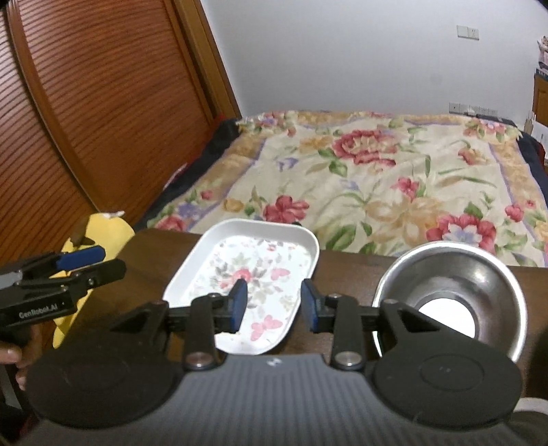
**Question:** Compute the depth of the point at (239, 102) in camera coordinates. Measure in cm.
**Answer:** 200.0

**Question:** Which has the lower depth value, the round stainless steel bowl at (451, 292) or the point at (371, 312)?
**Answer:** point at (371, 312)

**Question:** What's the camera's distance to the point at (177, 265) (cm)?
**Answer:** 30.0

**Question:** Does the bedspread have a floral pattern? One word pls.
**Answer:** Yes

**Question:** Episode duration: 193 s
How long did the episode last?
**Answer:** The episode lasted 193 s.

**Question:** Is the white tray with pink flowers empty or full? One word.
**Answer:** Empty

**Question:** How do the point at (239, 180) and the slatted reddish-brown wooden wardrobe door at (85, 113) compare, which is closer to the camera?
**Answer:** slatted reddish-brown wooden wardrobe door at (85, 113)

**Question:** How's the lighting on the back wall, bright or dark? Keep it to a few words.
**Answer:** Fairly bright and even

